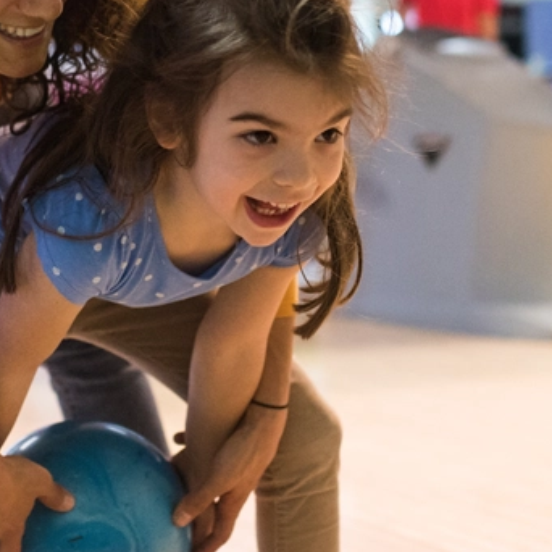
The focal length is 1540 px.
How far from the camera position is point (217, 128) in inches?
52.8

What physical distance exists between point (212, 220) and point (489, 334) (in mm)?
2874

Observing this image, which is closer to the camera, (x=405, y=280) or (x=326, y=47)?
(x=326, y=47)

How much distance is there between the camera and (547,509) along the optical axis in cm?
246

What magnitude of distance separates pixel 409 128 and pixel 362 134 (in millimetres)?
2740

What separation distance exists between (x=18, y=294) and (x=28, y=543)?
0.81ft

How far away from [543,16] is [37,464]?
1182 centimetres

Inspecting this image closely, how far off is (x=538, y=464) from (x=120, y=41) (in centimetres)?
152

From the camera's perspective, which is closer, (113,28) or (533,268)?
(113,28)

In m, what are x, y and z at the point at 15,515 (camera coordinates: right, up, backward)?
(-0.24, -0.22, -1.41)

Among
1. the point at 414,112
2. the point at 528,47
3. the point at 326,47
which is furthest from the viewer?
the point at 528,47

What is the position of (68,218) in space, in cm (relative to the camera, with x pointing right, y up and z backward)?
(-18, 5, -136)

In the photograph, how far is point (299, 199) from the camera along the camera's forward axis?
136 cm

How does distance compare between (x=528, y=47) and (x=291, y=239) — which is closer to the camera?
(x=291, y=239)

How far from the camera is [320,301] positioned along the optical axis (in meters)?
1.54

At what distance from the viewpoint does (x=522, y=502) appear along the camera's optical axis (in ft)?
8.19

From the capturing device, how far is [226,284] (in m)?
1.47

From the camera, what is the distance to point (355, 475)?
2649 mm

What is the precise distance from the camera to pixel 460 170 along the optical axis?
423 centimetres

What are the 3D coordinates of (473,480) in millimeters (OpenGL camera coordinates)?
(329, -341, -2637)

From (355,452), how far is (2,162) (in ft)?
4.80

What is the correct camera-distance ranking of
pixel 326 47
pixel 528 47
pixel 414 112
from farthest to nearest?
1. pixel 528 47
2. pixel 414 112
3. pixel 326 47

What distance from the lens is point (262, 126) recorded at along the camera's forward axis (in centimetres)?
132
